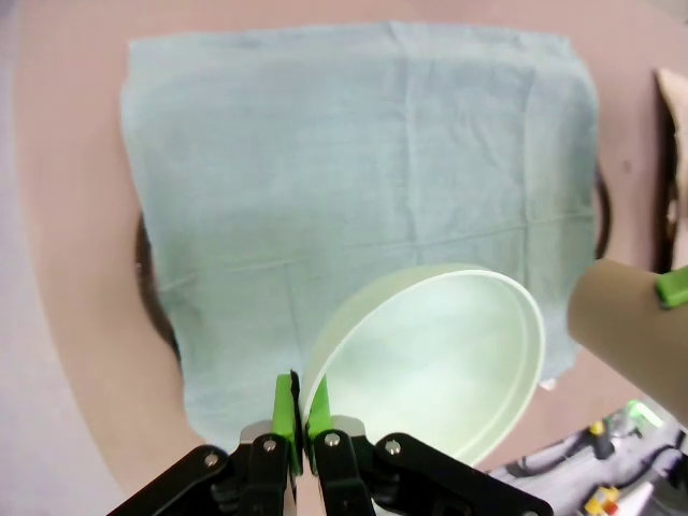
* **camera depth of pixel [177, 88]:** 23.7 cm
* **front-most of pixel [483, 363], pixel [403, 123]:** Pixel [483, 363]
* **pixel [310, 19] depth estimate:** 25.9 cm
* **lens-to-pixel [549, 483] distance:** 68.2 cm
* **Distance (pixel [483, 363], pixel [177, 88]):** 25.3 cm
* **pixel [364, 202] depth estimate:** 29.6 cm
* **pixel [97, 232] depth:** 26.6 cm
